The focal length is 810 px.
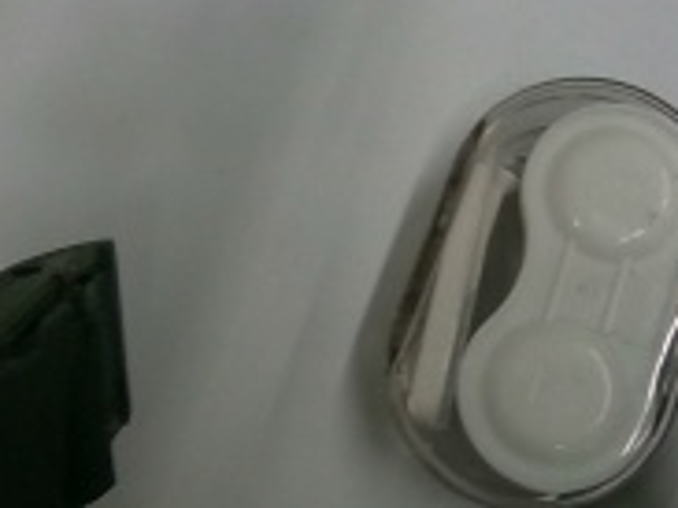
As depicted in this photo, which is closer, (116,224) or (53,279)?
(53,279)

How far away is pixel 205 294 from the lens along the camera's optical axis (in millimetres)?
135

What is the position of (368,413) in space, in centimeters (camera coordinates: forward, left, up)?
(12.8, -0.5, -2.5)

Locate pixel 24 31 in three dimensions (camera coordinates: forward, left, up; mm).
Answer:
(151, 57, 41)

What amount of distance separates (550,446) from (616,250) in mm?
29

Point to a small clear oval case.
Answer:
(561, 302)

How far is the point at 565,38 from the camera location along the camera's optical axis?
0.455ft

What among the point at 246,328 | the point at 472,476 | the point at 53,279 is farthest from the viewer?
the point at 246,328

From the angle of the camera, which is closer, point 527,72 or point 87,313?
point 87,313

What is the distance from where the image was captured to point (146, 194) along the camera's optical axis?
0.141 metres

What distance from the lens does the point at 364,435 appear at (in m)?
0.127

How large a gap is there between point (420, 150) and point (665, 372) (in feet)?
0.177

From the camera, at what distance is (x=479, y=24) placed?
14.1 centimetres

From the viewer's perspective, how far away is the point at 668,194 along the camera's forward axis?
0.372ft

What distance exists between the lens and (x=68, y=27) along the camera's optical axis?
150 millimetres

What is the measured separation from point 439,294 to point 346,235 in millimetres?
27

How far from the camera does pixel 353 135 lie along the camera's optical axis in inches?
5.47
